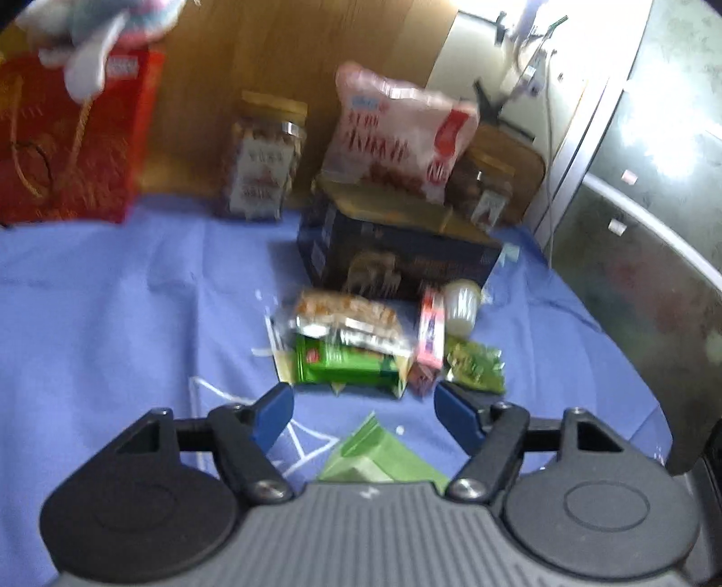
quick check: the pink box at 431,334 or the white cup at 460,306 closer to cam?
The pink box

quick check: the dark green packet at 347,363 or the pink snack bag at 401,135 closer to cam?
The dark green packet

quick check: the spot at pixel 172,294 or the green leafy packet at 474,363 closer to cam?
The spot at pixel 172,294

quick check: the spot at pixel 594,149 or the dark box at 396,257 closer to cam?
The dark box at 396,257

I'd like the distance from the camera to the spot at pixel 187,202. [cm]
37.2 centimetres

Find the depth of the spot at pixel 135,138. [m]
0.251 metres

